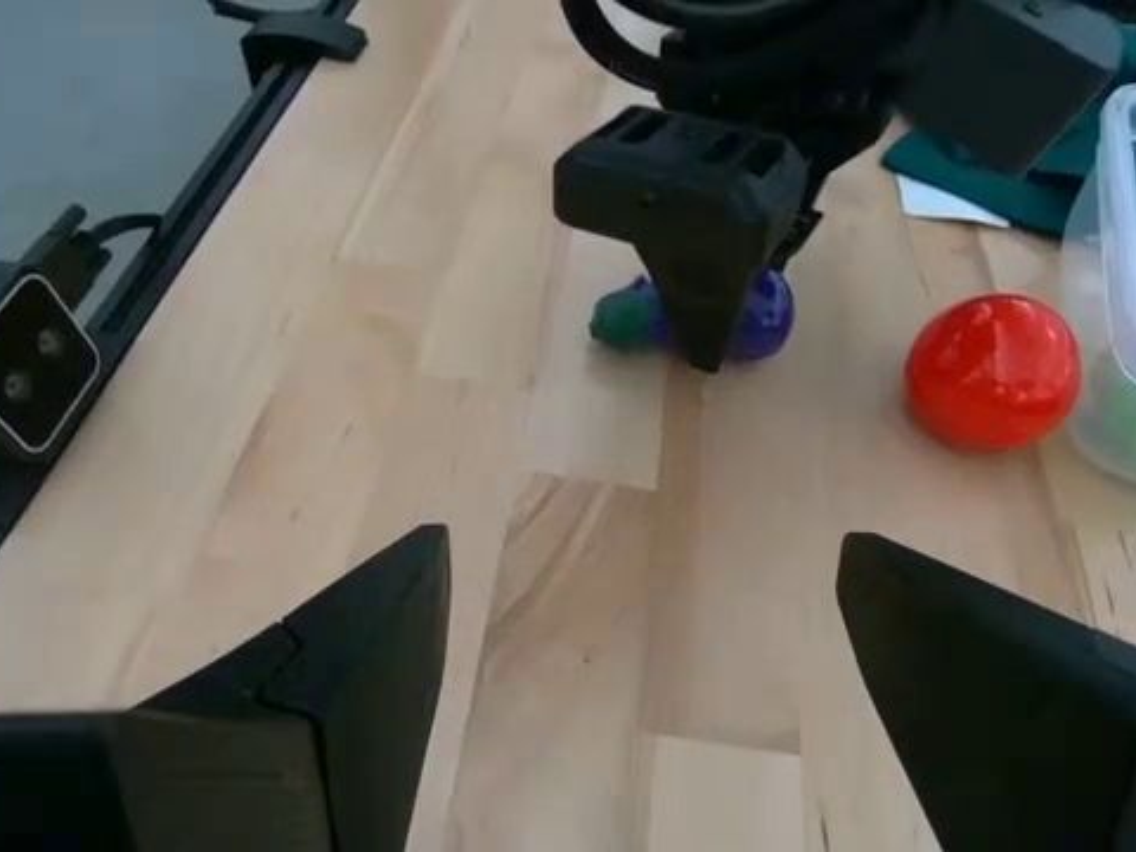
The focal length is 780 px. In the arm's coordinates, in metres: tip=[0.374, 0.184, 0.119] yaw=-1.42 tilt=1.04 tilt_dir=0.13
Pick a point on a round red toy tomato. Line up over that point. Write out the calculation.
Round red toy tomato: pixel (990, 368)
Going straight down, the gripper lands at: (590, 794)
Offset right in the picture ~ 0.130 m
Offset up in the picture ~ 0.122 m
Picture right, in the arm's axes = (cos(yaw), sin(yaw)) = (cos(-1.42), sin(-1.42)) = (0.150, -0.989)
Picture up, in the arm's axes = (-sin(yaw), cos(yaw)) = (0.989, 0.150)
Move = offset right * picture right + offset up * picture up = 0.130 * (0.150, -0.989) + 0.122 * (0.989, 0.150) = (0.140, -0.110) m
Target = tip + move = (0.374, 0.184) + (0.140, -0.110) = (0.514, 0.074) m
Distance to move = sqrt(0.140**2 + (-0.110)**2) = 0.178 m
Lined up before moving (within 0.02 m)? 0.178 >= 0.02, so no
